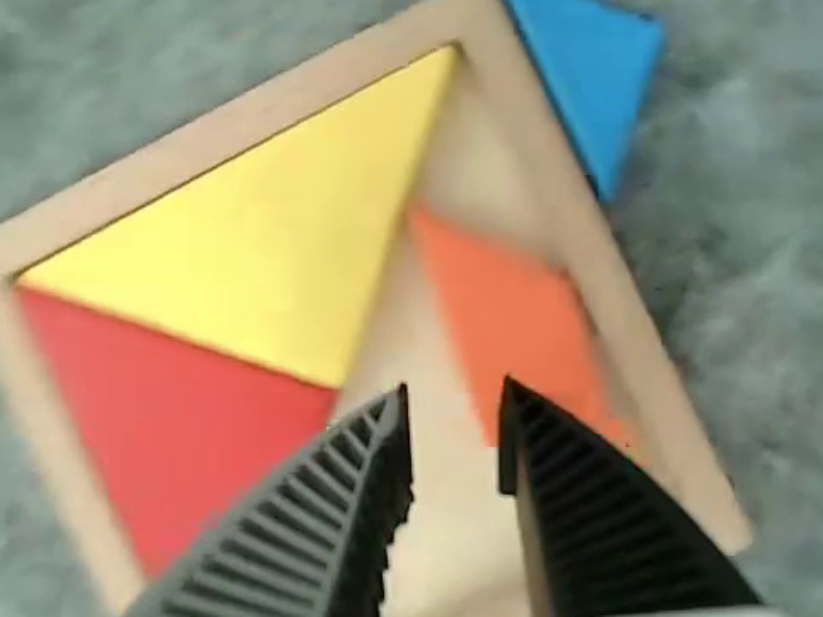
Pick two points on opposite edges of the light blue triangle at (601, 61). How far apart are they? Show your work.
Physical size ≈ 2.3 cm
Edges: (546, 88), (662, 32)
Size in pixels = √((662 − 546)² + (88 − 32)²) = 129 px
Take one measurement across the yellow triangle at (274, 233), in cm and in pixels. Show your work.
Physical size ≈ 4.6 cm
Edges: (233, 158), (348, 370)
Size in pixels = √((348 − 233)² + (370 − 158)²) = 241 px
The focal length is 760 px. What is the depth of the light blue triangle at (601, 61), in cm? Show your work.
Depth = focal length × physical size ÷ size in pixels = 760 × 2.3 ÷ 129 = 13.6 cm
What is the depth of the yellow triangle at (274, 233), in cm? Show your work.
Depth = focal length × physical size ÷ size in pixels = 760 × 4.6 ÷ 241 = 14.5 cm
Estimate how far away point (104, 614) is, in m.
0.162
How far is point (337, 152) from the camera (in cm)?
14.5
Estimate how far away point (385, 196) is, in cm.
14.5
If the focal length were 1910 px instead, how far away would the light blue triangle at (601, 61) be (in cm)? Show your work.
Depth = focal length × physical size ÷ size in pixels = 1910 × 2.3 ÷ 129 = 34.1 cm
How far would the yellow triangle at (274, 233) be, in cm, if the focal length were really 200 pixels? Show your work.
Depth = focal length × physical size ÷ size in pixels = 200 × 4.6 ÷ 241 = 3.8 cm
